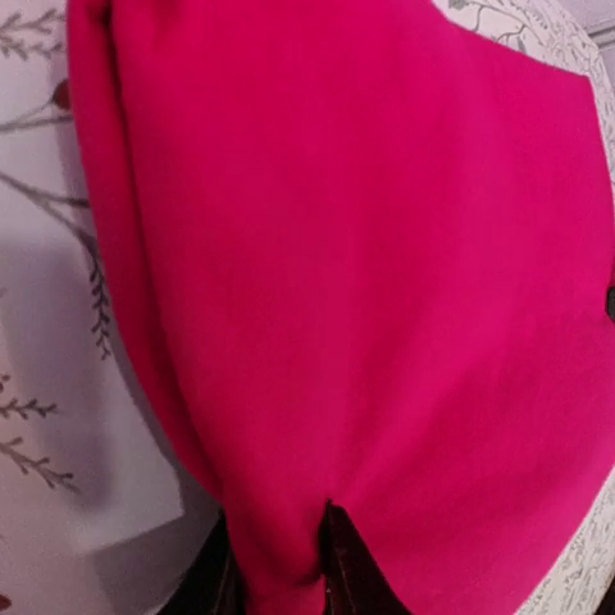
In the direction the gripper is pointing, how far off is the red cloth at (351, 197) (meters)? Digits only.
0.047
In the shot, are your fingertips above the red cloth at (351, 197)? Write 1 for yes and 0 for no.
0
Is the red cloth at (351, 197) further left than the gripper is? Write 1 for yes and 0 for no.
0
